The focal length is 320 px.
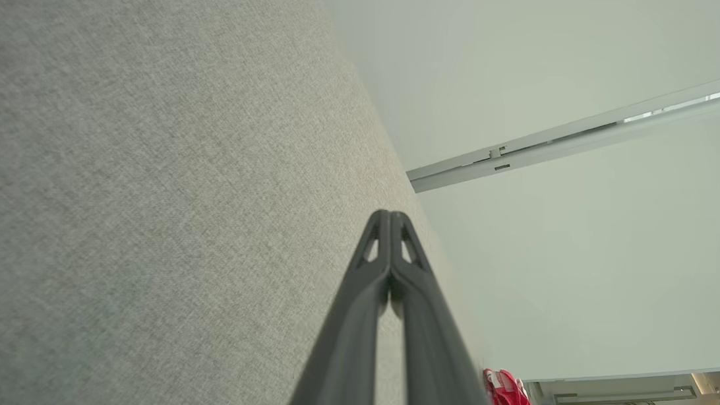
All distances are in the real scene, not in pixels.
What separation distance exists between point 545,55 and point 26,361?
73.2 centimetres

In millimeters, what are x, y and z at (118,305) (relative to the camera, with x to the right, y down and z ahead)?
(-89, 38, 119)

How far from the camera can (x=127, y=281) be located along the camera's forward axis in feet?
0.405

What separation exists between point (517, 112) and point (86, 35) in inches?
27.50

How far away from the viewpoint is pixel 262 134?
199 millimetres

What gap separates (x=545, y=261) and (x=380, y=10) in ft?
2.446

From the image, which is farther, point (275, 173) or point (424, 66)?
point (424, 66)

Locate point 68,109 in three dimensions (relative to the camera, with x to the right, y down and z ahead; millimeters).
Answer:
(-106, -34, 118)

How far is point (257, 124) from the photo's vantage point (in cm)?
19.7

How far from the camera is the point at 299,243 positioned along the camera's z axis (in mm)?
205

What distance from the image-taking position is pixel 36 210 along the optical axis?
105mm

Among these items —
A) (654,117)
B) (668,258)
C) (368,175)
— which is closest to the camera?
(368,175)

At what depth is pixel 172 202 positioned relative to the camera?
0.469ft

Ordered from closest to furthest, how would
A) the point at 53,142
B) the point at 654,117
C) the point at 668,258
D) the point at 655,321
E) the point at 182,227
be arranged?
1. the point at 53,142
2. the point at 182,227
3. the point at 654,117
4. the point at 668,258
5. the point at 655,321

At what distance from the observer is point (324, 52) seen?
0.301 metres

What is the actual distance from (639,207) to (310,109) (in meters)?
0.818

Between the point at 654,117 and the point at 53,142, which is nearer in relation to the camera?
the point at 53,142

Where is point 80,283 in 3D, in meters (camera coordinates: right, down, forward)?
(-0.096, 0.028, 0.111)

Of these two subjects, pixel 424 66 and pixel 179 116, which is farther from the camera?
pixel 424 66

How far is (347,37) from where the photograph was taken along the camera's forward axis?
63.8 centimetres

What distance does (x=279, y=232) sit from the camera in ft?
0.631

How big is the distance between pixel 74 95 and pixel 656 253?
106.4cm

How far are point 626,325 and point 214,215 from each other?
119.4 centimetres
